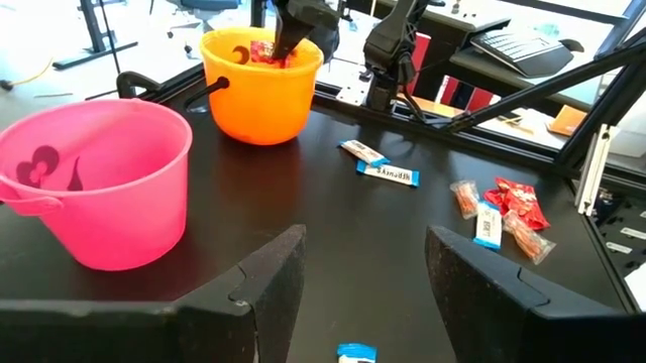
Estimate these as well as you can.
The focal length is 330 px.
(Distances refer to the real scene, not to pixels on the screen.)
The spot at pixel column 346, row 105 lies at a distance from the spot at pixel column 51, row 174 of about 18 in.
The spot at pixel column 73, row 270 lies at a distance from the spot at pixel column 551, row 214 of about 24 in.
The spot at pixel column 216, row 145 lies at a distance from the spot at pixel column 138, row 255 of about 9 in.
From the viewpoint of this photo, the spot at pixel column 216, row 145 is 19 in away.
The nearer to the camera, of the spot at pixel column 51, row 174 and the spot at pixel column 551, row 214, is the spot at pixel column 51, row 174.
The depth of the spot at pixel column 346, row 105 is 25 in.
